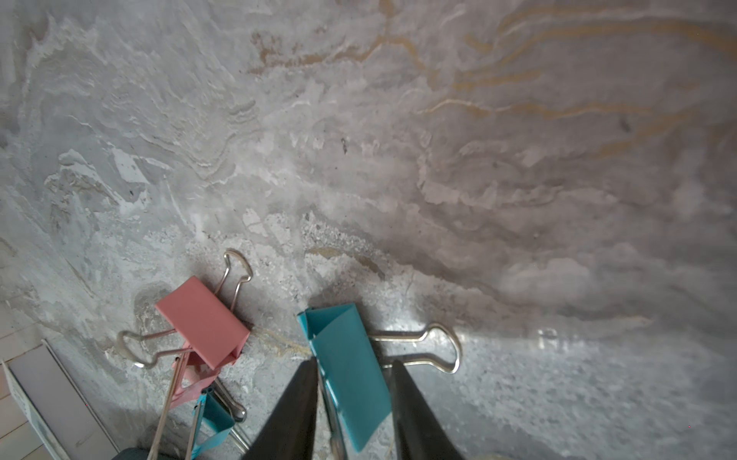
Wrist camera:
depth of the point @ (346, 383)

10.4 cm.

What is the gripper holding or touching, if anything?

Its two dark fingers are on either side of a teal binder clip, though it isn't clear whether they are gripping it.

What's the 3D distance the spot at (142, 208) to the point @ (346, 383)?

It's about 17.3 cm.

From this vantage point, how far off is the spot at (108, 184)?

It's 18.7 cm away.

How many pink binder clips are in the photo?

There is one pink binder clip.

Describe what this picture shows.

Pink and teal binder clips with metal wire handles lie on a grey marbled surface, with two dark gripper fingers reaching in from the bottom edge.

